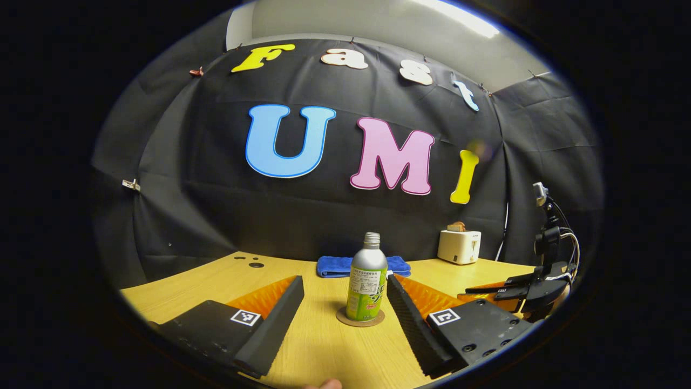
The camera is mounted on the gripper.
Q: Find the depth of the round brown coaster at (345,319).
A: Approximately 24.7cm.
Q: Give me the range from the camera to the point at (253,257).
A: I'd say 57.2cm.
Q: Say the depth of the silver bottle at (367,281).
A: That's 24.0cm.
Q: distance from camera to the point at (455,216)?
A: 71.4cm.
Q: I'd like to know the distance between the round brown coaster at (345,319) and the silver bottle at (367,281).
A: ~11.4cm
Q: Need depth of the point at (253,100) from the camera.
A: About 53.2cm from the camera.
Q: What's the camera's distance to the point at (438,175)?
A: It's about 68.2cm away.
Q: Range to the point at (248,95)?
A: That's 52.7cm.
